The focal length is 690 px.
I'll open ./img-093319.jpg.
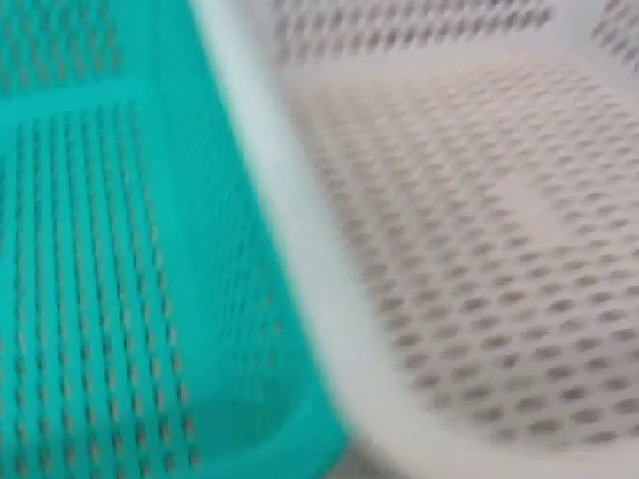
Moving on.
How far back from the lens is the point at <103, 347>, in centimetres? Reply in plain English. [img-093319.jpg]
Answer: Looking through the camera, the point at <103, 347> is about 28.2 centimetres away.
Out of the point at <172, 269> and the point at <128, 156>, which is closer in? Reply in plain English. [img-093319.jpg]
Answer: Out of the point at <172, 269> and the point at <128, 156>, closest to the camera is the point at <172, 269>.
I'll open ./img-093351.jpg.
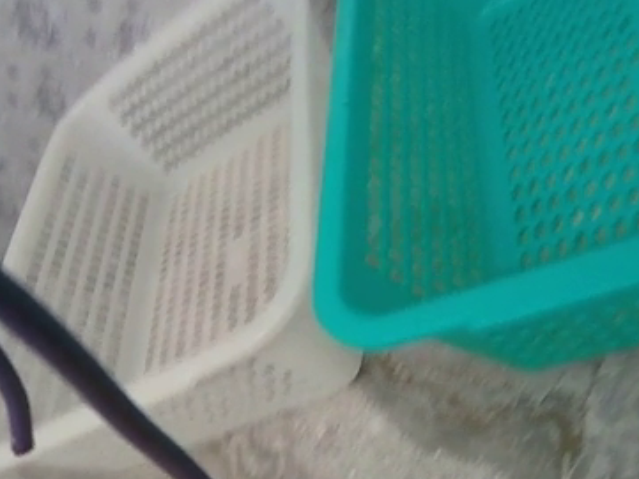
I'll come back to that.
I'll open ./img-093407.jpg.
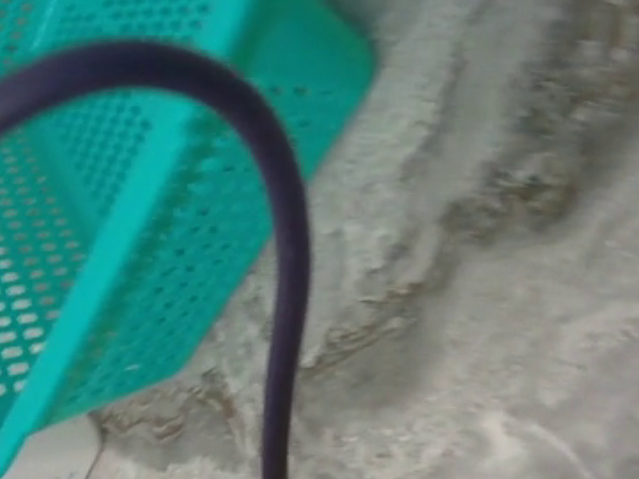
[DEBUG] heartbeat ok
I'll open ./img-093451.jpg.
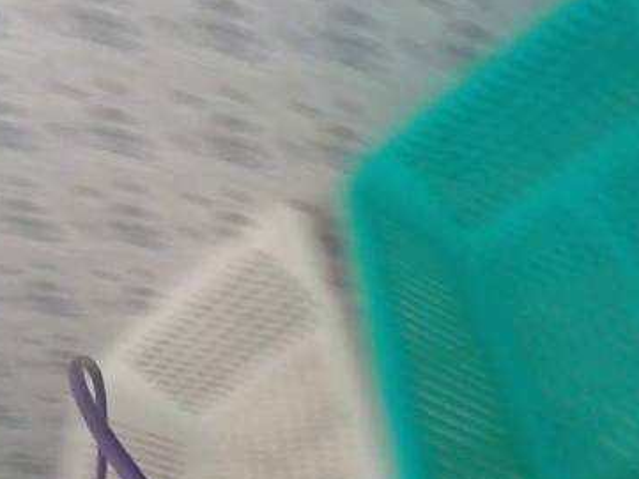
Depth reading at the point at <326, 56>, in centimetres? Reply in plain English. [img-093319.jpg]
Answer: The camera sees the point at <326, 56> at a depth of 40.5 centimetres.
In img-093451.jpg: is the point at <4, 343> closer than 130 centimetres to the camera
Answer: Yes
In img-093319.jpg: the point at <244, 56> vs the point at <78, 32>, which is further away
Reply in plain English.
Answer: Comparing how far the point at <244, 56> and the point at <78, 32> are from the camera, the farther is the point at <78, 32>.
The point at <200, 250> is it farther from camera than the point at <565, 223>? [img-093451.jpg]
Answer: Yes
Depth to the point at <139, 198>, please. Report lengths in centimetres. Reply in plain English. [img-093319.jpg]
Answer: The camera sees the point at <139, 198> at a depth of 34.4 centimetres.
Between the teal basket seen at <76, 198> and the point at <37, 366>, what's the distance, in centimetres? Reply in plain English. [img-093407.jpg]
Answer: A straight line from the teal basket seen at <76, 198> to the point at <37, 366> would be 20.7 centimetres long.
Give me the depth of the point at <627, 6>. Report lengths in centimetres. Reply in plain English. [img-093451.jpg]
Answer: The point at <627, 6> sits 45.2 centimetres from the camera.
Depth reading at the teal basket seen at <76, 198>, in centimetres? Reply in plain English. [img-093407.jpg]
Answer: As far as I can tell, the teal basket seen at <76, 198> is 43.3 centimetres from the camera.
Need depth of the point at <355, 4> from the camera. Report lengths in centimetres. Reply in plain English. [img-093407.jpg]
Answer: As far as I can tell, the point at <355, 4> is 29.8 centimetres from the camera.
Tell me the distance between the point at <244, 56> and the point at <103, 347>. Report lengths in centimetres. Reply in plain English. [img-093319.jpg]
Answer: The distance from the point at <244, 56> to the point at <103, 347> is 13.4 centimetres.
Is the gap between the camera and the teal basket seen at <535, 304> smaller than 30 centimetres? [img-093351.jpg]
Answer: Yes
